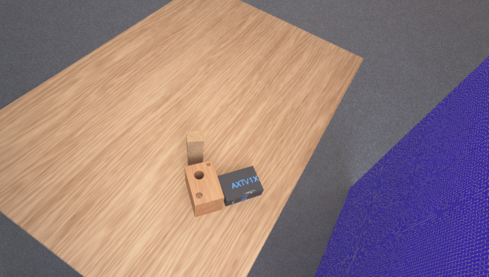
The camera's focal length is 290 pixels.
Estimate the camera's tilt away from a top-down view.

35°

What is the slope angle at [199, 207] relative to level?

89°

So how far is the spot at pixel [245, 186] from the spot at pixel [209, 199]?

11 centimeters

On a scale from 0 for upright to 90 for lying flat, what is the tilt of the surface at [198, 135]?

90°

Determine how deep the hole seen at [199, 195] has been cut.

1 centimeter

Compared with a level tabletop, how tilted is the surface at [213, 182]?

0°

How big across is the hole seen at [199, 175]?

2 centimeters

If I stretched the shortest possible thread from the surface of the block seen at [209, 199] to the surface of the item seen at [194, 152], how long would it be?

3 centimeters

